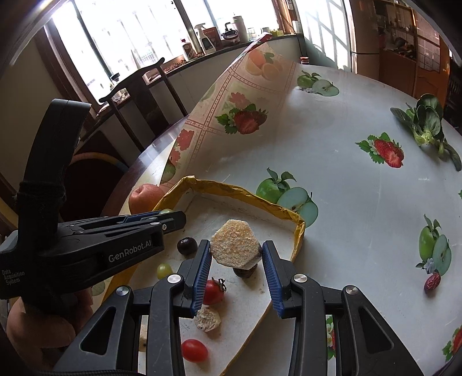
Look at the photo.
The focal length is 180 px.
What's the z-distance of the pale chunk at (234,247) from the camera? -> Roughly 12.0 cm.
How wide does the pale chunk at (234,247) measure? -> Approximately 3.2 cm.
